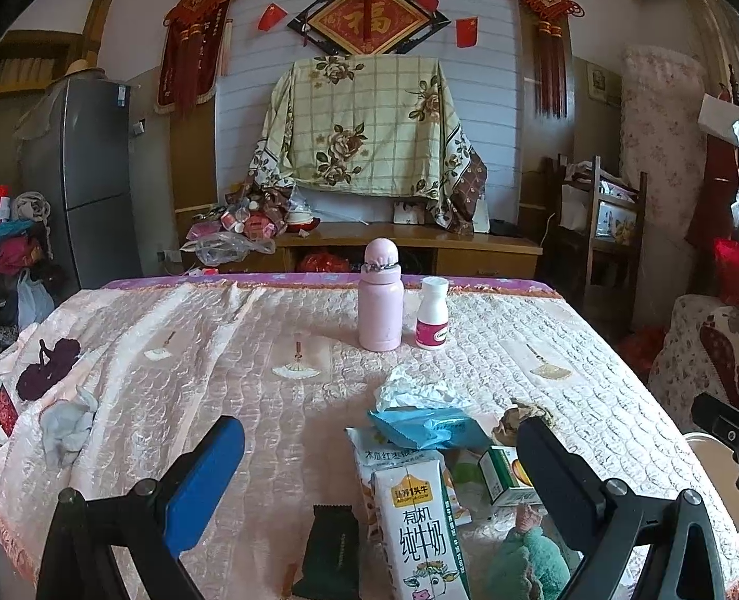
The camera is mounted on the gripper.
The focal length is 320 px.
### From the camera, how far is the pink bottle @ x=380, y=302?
About 45.7 centimetres.

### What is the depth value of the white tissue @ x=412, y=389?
Roughly 35.1 centimetres from the viewpoint.

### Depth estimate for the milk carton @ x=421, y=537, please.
About 16.2 centimetres from the camera.

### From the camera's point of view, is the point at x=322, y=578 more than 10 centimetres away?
Yes

